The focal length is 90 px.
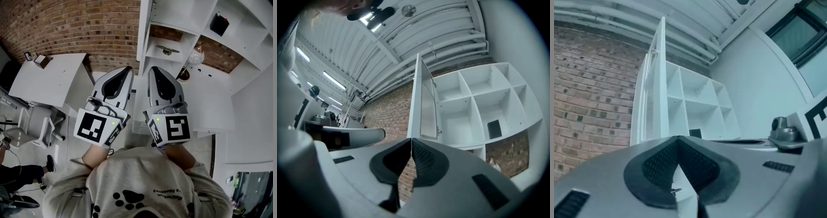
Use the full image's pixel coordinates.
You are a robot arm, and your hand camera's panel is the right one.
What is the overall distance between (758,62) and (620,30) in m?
1.882

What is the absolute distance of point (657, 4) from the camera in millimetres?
746

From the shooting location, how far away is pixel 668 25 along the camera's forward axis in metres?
0.860

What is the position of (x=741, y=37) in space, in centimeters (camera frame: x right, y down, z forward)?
(89.5, -111.5, 121.7)

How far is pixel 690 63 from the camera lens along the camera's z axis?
143.9cm

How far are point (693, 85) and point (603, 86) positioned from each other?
2.866 ft

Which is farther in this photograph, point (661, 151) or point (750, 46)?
point (750, 46)

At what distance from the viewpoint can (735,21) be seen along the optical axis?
113.3 centimetres

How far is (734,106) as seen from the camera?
1.372 metres

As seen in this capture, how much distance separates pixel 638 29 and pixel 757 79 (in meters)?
1.645

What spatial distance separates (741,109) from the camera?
1.292 meters

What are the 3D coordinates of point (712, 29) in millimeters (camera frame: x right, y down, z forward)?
(422, -1325, 1269)

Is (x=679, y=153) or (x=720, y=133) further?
(x=720, y=133)

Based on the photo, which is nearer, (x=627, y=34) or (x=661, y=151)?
(x=661, y=151)

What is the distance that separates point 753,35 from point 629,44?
176.3 centimetres

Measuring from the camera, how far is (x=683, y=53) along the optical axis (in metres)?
1.324

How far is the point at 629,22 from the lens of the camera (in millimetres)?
661
